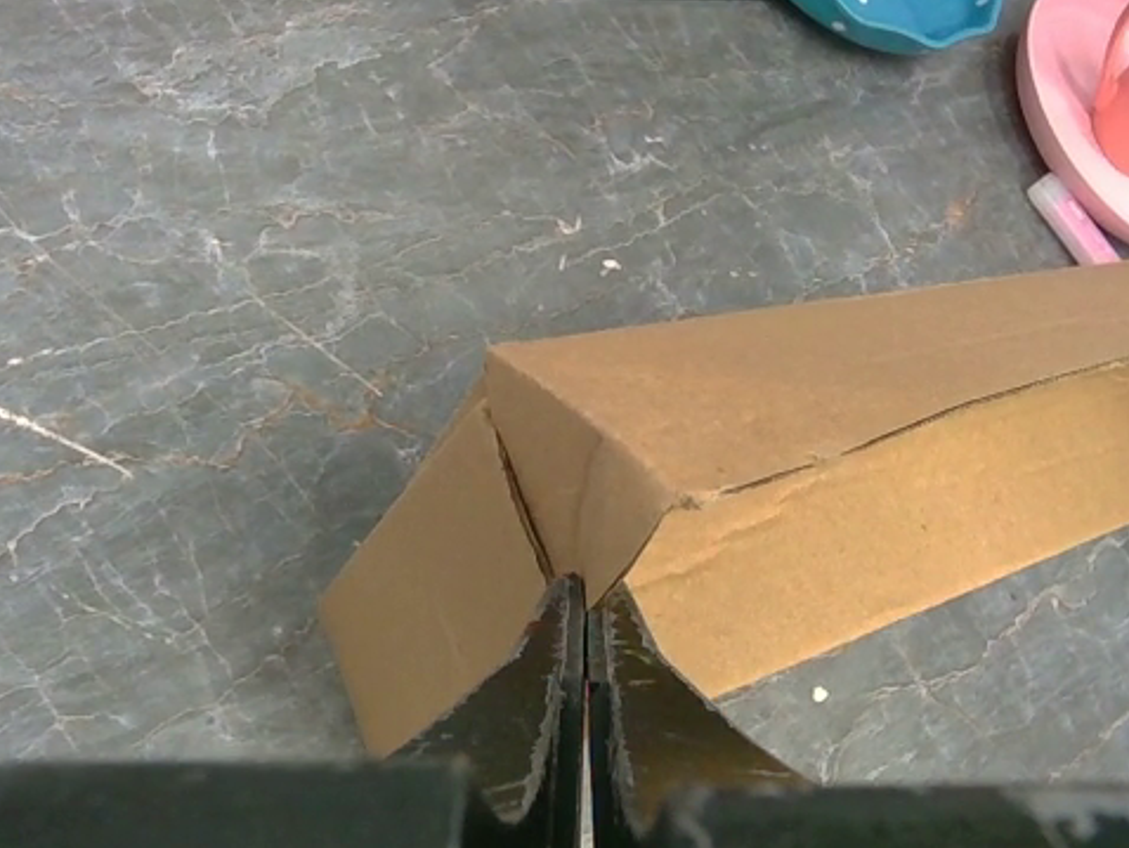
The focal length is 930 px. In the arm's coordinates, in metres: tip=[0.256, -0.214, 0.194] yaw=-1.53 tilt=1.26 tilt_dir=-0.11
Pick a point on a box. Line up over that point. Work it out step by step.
Box: pixel (804, 426)
Spot straight below the gripper: (360, 718)
Offset right in the image ≈ 0.019 m
Offset up in the image ≈ 0.020 m
Image right, in the arm's axes = (cos(yaw), sin(yaw)) = (cos(-1.53), sin(-1.53)) = (0.041, -0.999)
Image up, in the arm's axes = (-sin(yaw), cos(yaw)) = (0.999, 0.041)
Move = offset right × image right + offset up × image up = 0.019 × (0.041, -0.999) + 0.020 × (0.999, 0.041) = (0.021, -0.018) m
Target = tip + move = (0.256, -0.214) + (0.021, -0.018) = (0.277, -0.232) m
Distance to move = √(0.021² + (-0.018)²) = 0.028 m
Lined up already (within 0.02 m)? 0.028 ≥ 0.02, so no
